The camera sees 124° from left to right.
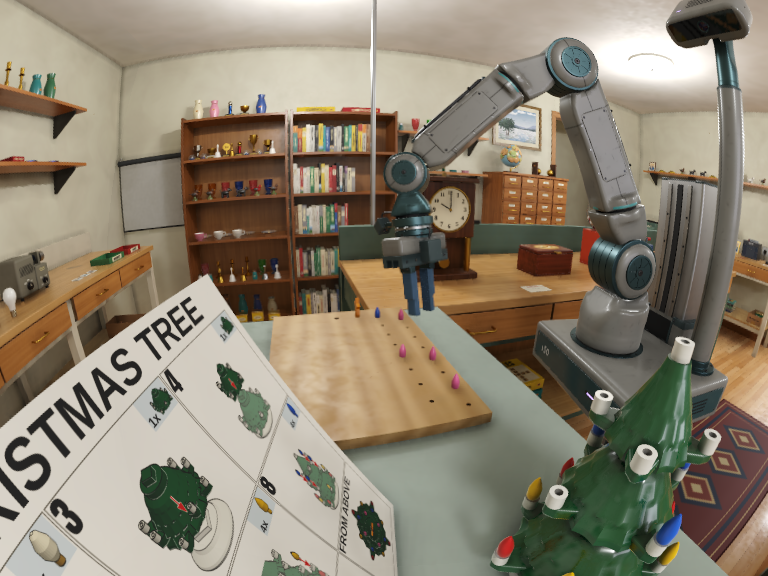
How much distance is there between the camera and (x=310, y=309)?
291.4cm

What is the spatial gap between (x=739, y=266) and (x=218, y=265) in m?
4.824

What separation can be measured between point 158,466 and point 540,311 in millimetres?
1166

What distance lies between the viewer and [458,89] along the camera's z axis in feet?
9.641

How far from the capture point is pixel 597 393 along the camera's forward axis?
0.704ft

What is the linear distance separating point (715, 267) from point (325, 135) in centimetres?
260.7

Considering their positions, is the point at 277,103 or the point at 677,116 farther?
the point at 677,116

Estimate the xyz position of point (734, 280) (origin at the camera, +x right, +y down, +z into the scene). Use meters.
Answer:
(3.893, -0.083, 2.558)

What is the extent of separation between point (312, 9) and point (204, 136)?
4.477 ft

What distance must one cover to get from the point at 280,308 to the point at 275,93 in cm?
189.9

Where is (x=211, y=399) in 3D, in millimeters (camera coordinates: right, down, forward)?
(-104, 67, 190)

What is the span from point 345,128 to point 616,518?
2804 millimetres

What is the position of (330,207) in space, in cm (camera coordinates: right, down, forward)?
(-42.1, -63.3, 271.7)

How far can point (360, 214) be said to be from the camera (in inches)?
120.06

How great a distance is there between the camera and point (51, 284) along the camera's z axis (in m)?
1.177

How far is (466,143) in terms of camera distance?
519 millimetres

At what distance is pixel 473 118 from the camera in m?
0.505

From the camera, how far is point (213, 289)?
253 mm

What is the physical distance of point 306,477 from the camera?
0.233 m

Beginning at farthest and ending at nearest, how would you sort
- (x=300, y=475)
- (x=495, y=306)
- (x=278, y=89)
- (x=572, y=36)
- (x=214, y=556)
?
(x=278, y=89) → (x=572, y=36) → (x=495, y=306) → (x=300, y=475) → (x=214, y=556)

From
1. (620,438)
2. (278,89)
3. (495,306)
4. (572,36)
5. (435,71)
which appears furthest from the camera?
(435,71)

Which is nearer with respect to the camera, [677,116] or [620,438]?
[620,438]

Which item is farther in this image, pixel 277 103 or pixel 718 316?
pixel 277 103
